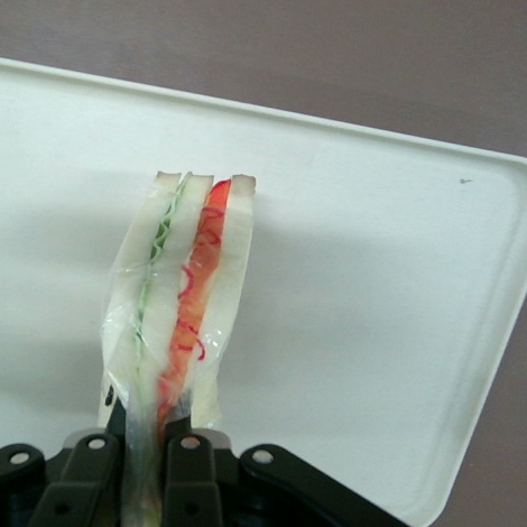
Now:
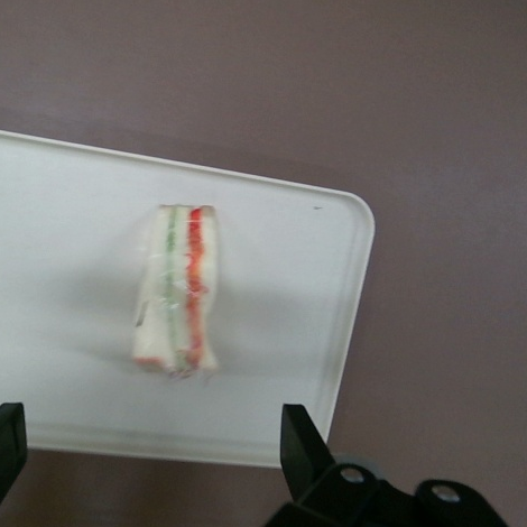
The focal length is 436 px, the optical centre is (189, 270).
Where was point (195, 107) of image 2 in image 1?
[286, 16]
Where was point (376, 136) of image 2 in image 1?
out of view
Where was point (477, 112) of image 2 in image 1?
out of view
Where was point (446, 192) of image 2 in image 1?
out of view
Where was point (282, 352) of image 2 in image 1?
[390, 389]
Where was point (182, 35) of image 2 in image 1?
out of view
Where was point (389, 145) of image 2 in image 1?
out of view
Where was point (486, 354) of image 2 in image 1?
out of view
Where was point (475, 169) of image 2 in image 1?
out of view
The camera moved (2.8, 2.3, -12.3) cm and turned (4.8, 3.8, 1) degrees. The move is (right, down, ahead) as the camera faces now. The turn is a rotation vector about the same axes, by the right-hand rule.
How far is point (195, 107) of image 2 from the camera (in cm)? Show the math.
In image 1: (286, 16)
Lens distortion: small
Corrected for the turn = (286, 16) rotated by (-4.8, -3.8, -1) degrees = (249, 64)
Disparity in x = 249 - 195 = 54 px
Pixels from centre = 249 - 189 = 60 px
Depth = (focal length · move right - pixels from centre · move ahead) / disparity = (436 · 2.8 - 60 · (-12.3)) / 54 = (1220.8 - (-738)) / 54 = 1958.8 / 54 = 36.3 cm
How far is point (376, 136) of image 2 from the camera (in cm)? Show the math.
In image 1: out of view, so can't triangulate
Estimated depth ≈ 38.5 cm
